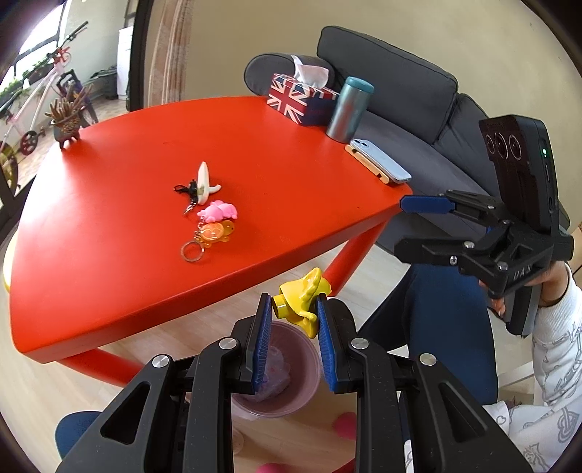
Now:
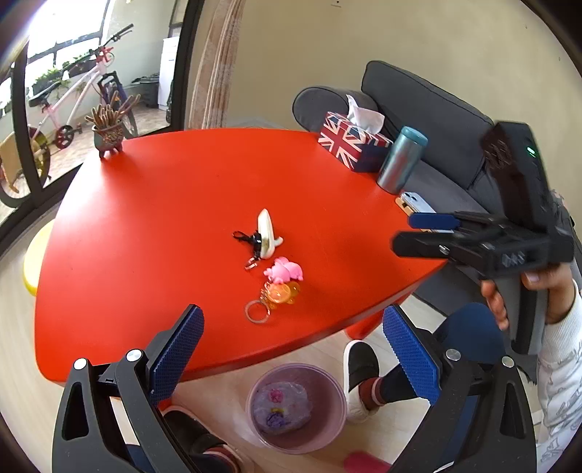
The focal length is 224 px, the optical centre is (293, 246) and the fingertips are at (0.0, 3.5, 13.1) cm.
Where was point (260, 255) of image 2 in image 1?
[197, 201]
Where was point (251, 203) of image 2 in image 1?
[195, 161]
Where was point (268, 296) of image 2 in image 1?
[201, 235]
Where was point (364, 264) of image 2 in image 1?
[307, 203]
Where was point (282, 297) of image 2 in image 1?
[215, 235]
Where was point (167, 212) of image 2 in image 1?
[118, 181]
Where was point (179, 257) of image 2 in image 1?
[126, 216]
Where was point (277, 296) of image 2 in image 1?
[211, 234]
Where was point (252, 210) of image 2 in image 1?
[195, 166]
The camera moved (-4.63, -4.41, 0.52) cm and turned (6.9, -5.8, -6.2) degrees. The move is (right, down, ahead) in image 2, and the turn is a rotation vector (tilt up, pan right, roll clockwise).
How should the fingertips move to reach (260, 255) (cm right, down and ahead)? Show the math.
Match in image 1: (197, 201)
Lens distortion: too large to triangulate
Depth ≈ 25.7 cm
Right of the camera = (x − centre x) × depth ÷ focal length = (260 − 293) × 25.7 ÷ 224 = -3.8 cm
Down from the camera = (y − centre y) × depth ÷ focal length = (255 − 246) × 25.7 ÷ 224 = 1.0 cm
From the fingertips = (right, down, depth) − fingertips = (-3.8, 1.0, 25.7) − (0.0, 3.5, 13.1) = (-3.8, -2.5, 12.6) cm
Is that point where the fingertips would close? no
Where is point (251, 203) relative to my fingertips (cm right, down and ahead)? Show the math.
Match in image 1: (195, 161)
Lens distortion: too large to triangulate
Depth ≈ 32.9 cm
Right of the camera ≈ -6.3 cm
Down from the camera ≈ -6.5 cm
From the fingertips = (right, down, depth) − fingertips = (-6.3, -6.5, 32.9) − (0.0, 3.5, 13.1) = (-6.3, -10.0, 19.8) cm
Is that point where the fingertips would close? no
